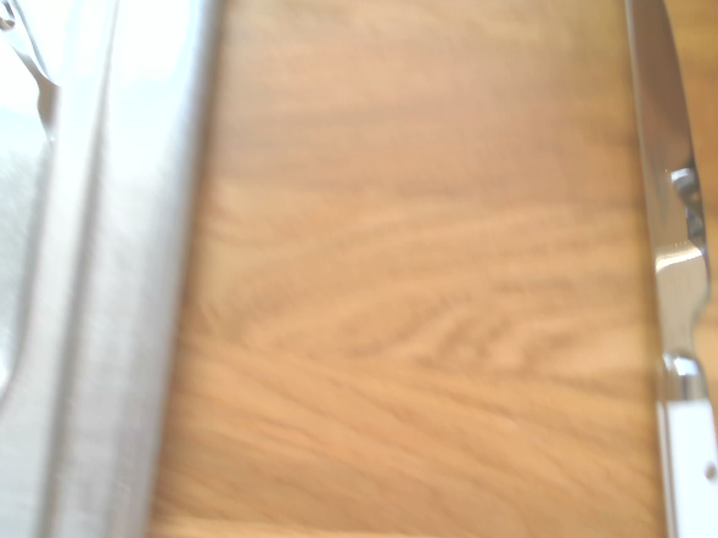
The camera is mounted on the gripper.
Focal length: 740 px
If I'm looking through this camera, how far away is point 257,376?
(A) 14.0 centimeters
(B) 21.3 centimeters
(B)

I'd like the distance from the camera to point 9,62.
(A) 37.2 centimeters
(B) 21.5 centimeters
(B)

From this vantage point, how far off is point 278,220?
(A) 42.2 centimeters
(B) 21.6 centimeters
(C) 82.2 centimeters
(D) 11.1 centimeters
(B)

